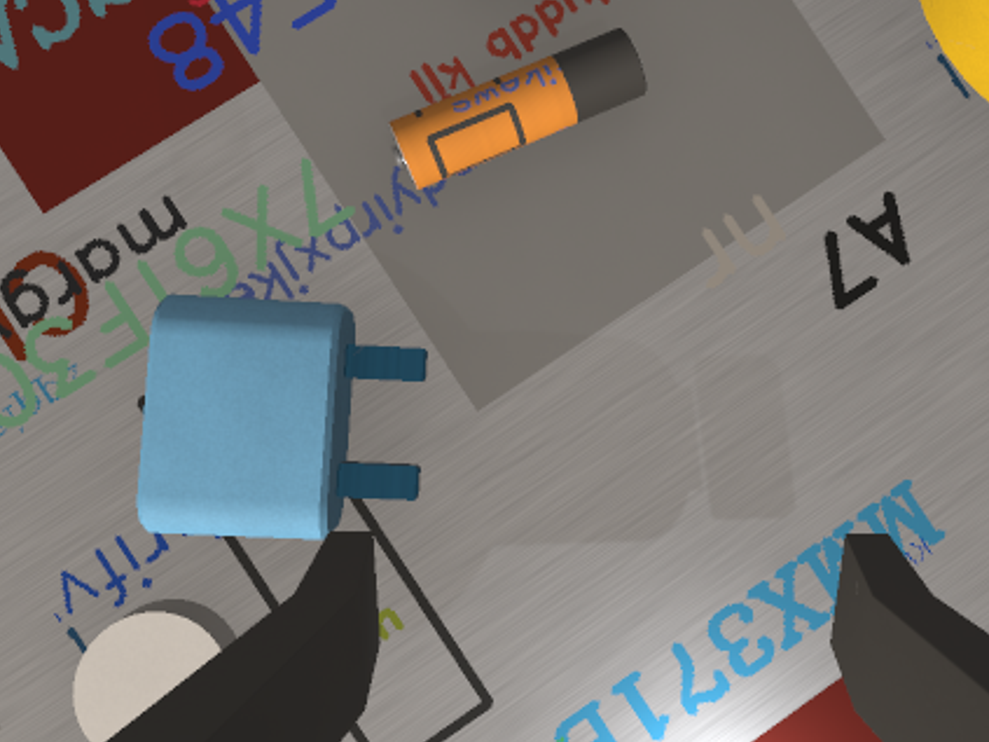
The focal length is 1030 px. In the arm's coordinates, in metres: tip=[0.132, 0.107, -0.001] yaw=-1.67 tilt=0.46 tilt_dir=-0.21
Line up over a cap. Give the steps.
Cap: pixel (143, 663)
Spot straight below the gripper: (586, 547)
Offset right in the image ≈ -0.083 m
Offset up in the image ≈ -0.018 m
Image right, in the arm's axes = (cos(yaw), sin(yaw)) = (cos(-1.67), sin(-1.67)) = (-0.099, -0.995)
Image up, in the arm's axes = (-sin(yaw), cos(yaw)) = (0.995, -0.099)
Move = offset right · image right + offset up · image up = -0.083 · (-0.099, -0.995) + (-0.018) · (0.995, -0.099) = (-0.010, 0.084) m
Target = tip + move = (0.132, 0.107) + (-0.010, 0.084) = (0.122, 0.191) m
Length of the move = √((-0.010)² + 0.084²) = 0.085 m
Lined up before moving (within 0.02 m)? 0.085 ≥ 0.02, so no
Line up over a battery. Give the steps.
Battery: pixel (517, 108)
Spot straight below the gripper: (586, 547)
Offset right in the image ≈ -0.015 m
Offset up in the image ≈ 0.086 m
Image right, in the arm's axes = (cos(yaw), sin(yaw)) = (cos(-1.67), sin(-1.67)) = (-0.099, -0.995)
Image up, in the arm's axes = (-sin(yaw), cos(yaw)) = (0.995, -0.099)
Move = offset right · image right + offset up · image up = -0.015 · (-0.099, -0.995) + 0.086 · (0.995, -0.099) = (0.087, 0.006) m
Target = tip + move = (0.132, 0.107) + (0.087, 0.006) = (0.219, 0.113) m
Length of the move = √(0.087² + 0.006²) = 0.087 m
Lined up before moving (within 0.02 m)? 0.087 ≥ 0.02, so no
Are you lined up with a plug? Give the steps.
Plug: pixel (260, 417)
Spot straight below the gripper: (586, 547)
Offset right in the image ≈ -0.059 m
Offset up in the image ≈ 0.027 m
Image right, in the arm's axes = (cos(yaw), sin(yaw)) = (cos(-1.67), sin(-1.67)) = (-0.099, -0.995)
Image up, in the arm's axes = (-sin(yaw), cos(yaw)) = (0.995, -0.099)
Move = offset right · image right + offset up · image up = -0.059 · (-0.099, -0.995) + 0.027 · (0.995, -0.099) = (0.033, 0.056) m
Target = tip + move = (0.132, 0.107) + (0.033, 0.056) = (0.165, 0.163) m
Length of the move = √(0.033² + 0.056²) = 0.065 m
Lined up (within 0.02 m)? 0.065 ≥ 0.02, so no
